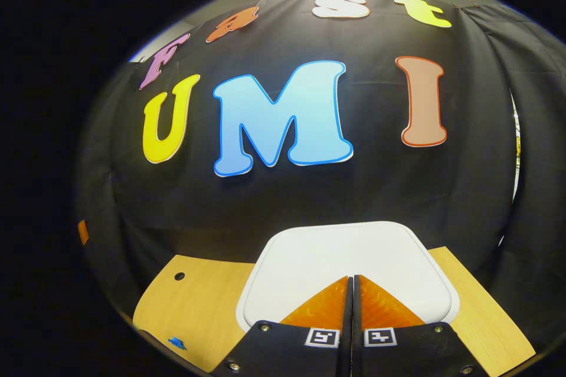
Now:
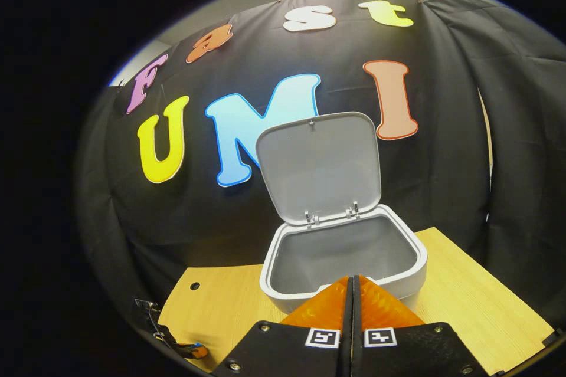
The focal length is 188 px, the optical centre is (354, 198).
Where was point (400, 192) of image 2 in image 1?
[416, 206]
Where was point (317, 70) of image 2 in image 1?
[343, 59]
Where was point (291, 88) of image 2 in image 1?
[310, 75]
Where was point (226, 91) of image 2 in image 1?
[240, 72]
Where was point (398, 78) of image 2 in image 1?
[432, 79]
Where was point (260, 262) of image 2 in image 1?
[252, 261]
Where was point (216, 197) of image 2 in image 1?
[213, 187]
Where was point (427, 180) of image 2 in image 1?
[446, 195]
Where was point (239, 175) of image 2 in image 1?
[239, 165]
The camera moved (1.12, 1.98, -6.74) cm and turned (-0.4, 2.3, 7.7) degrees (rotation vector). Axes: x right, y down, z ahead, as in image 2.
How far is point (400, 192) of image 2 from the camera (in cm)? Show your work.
Same point in image 1: (416, 206)
Lens distortion: small
Corrected for the turn = (416, 206) rotated by (0.4, -2.3, -7.7) degrees = (408, 197)
Disparity in x = 408 - 400 = 8 px, too small to triangulate
Estimated depth ~ 62.9 cm
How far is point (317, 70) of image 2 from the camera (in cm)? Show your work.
Same point in image 1: (343, 59)
Lens distortion: too large to triangulate
Estimated depth ~ 41.6 cm
